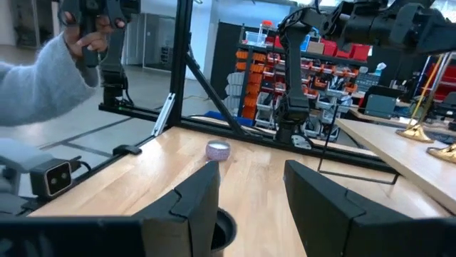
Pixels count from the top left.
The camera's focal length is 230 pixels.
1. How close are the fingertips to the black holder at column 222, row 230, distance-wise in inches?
1.5 in.
